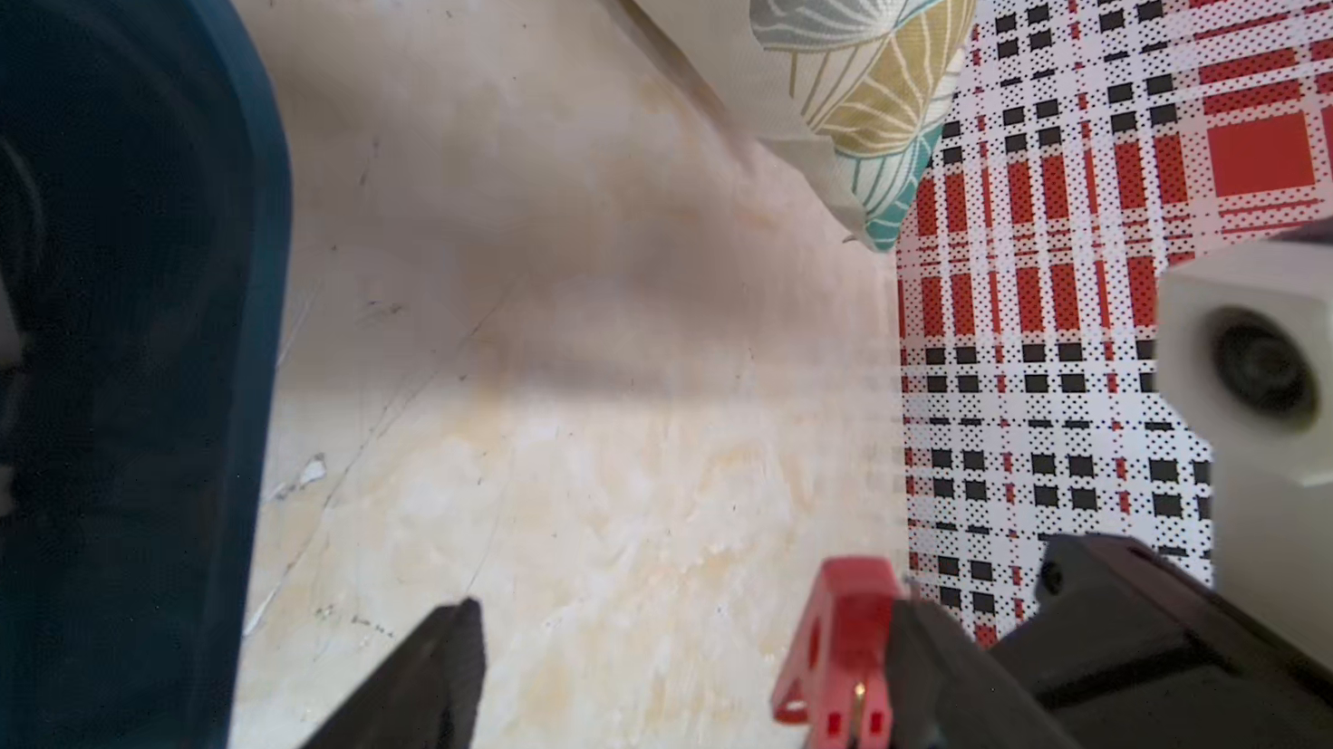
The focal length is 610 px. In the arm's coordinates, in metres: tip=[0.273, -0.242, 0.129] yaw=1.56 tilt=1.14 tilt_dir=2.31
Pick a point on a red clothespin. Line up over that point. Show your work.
Red clothespin: at (833, 693)
Where the gripper would land: (293, 553)
Offset right in the image ≈ 0.020 m
Offset up in the image ≈ -0.010 m
Image right, in the arm's axes = (cos(yaw), sin(yaw)) = (cos(1.56), sin(1.56)) = (0.011, 1.000)
Image up, in the arm's axes = (-sin(yaw), cos(yaw)) = (-1.000, 0.011)
Move = offset right × image right + offset up × image up = 0.020 × (0.011, 1.000) + (-0.010) × (-1.000, 0.011) = (0.010, 0.020) m
Goal = tip + move = (0.273, -0.242) + (0.010, 0.020) = (0.283, -0.222) m
Length of the move = √(0.010² + 0.020²) = 0.022 m
Already lined up (within 0.02 m)? 0.022 ≥ 0.02, so no
